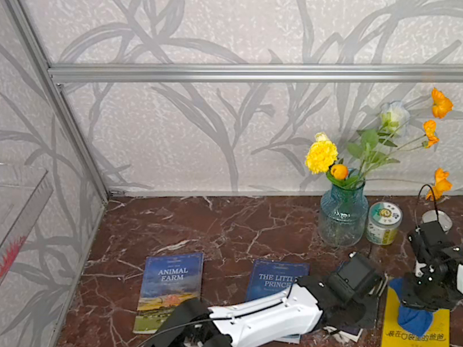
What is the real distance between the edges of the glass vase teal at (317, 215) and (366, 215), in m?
0.121
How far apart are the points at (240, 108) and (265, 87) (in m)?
0.091
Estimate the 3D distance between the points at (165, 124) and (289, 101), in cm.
32.8
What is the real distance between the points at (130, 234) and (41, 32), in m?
0.511
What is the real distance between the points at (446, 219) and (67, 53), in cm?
99.6
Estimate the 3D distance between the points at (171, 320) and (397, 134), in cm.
76.4
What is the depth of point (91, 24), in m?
0.895
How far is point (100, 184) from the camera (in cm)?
122.1
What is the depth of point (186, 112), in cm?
106.5
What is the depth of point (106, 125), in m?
1.091
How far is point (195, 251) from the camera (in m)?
1.102
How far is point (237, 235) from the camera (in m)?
1.144
